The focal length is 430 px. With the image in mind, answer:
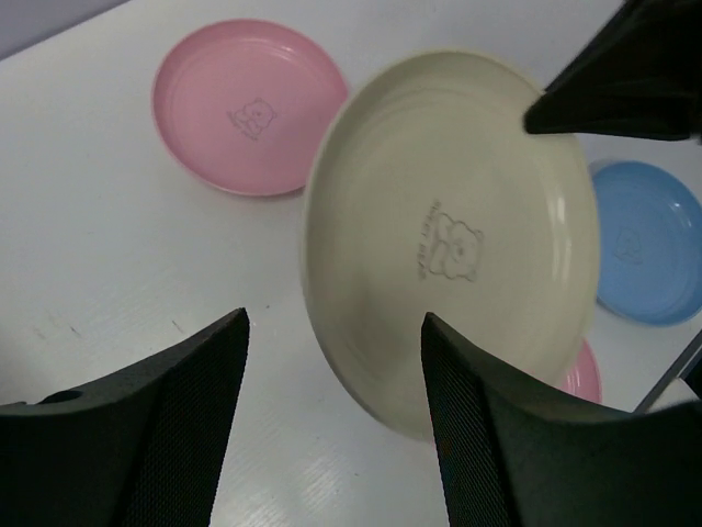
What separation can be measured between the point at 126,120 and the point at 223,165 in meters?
0.107

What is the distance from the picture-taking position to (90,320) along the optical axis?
1.262 feet

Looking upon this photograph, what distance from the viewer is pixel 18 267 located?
1.253 feet

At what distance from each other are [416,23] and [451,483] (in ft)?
1.764

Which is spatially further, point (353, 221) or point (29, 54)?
point (29, 54)

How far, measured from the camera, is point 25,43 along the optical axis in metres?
0.426

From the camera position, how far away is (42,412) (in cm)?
6.1

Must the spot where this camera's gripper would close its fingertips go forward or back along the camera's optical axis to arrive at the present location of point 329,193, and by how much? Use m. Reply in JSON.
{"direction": "forward", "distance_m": 0.044}

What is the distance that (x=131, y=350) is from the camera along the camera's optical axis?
1.269 ft

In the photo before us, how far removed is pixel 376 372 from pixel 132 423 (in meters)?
0.145

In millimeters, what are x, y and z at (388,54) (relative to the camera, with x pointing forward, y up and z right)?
(495, 246, 46)

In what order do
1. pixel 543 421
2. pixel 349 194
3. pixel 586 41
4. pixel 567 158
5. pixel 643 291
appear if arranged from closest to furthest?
1. pixel 543 421
2. pixel 349 194
3. pixel 567 158
4. pixel 643 291
5. pixel 586 41

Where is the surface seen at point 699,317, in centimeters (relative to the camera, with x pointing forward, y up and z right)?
(51.3, -6.2, 42.3)

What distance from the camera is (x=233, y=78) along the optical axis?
453 mm

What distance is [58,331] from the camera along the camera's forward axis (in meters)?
0.378

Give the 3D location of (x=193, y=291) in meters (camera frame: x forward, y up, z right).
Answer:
(0.407, -0.024, -0.148)

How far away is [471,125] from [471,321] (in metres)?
0.106

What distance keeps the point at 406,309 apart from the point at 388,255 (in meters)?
0.028

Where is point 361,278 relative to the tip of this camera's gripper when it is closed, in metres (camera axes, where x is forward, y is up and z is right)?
(0.055, 0.012, 0.012)

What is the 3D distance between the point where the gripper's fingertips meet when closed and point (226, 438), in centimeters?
5.1

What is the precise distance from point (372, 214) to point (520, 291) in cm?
10.5

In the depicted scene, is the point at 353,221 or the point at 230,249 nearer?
the point at 353,221

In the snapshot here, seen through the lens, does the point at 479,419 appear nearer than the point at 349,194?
Yes

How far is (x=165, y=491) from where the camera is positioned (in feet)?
0.275

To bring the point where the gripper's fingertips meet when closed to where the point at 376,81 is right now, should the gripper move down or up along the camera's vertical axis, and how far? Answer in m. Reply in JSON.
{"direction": "up", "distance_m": 0.099}

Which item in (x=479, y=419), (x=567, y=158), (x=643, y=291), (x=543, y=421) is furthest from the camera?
(x=643, y=291)

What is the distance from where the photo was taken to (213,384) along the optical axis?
0.366 ft
